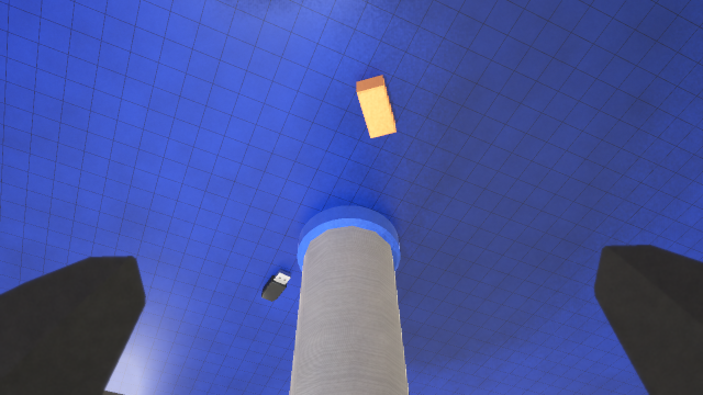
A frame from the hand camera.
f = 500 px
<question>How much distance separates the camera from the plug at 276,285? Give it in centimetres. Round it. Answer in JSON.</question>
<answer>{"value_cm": 47}</answer>
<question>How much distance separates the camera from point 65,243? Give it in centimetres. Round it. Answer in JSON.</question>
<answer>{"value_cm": 45}</answer>
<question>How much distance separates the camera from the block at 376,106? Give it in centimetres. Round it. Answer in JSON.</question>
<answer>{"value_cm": 35}</answer>
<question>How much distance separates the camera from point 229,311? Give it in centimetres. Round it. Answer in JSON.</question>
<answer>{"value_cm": 50}</answer>
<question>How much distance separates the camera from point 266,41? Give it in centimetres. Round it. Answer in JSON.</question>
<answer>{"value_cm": 34}</answer>
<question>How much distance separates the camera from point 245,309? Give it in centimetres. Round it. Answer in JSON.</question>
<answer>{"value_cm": 50}</answer>
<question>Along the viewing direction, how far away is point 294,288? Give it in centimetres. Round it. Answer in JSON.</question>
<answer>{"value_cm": 48}</answer>
